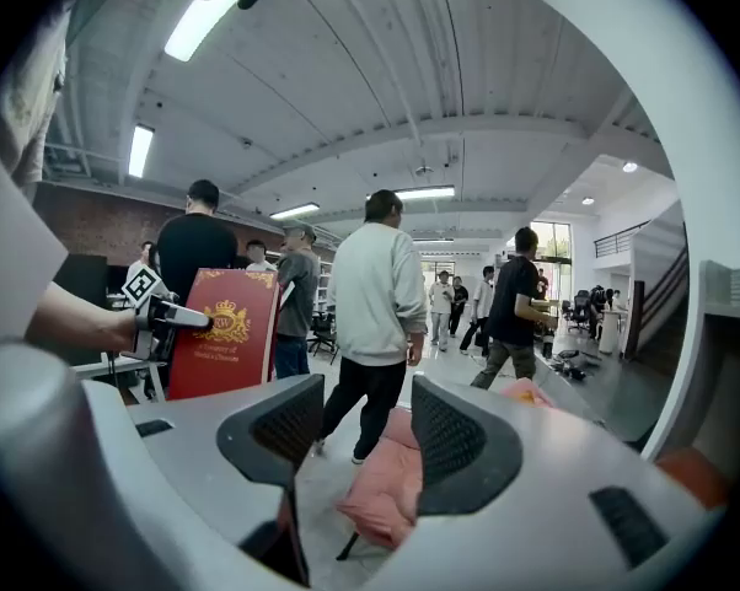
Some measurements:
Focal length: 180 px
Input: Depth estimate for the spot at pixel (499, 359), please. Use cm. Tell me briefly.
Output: 133 centimetres.
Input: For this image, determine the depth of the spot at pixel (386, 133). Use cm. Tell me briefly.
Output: The spot at pixel (386, 133) sits about 148 centimetres away.
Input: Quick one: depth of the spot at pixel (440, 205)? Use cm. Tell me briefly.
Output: Close to 320 centimetres.
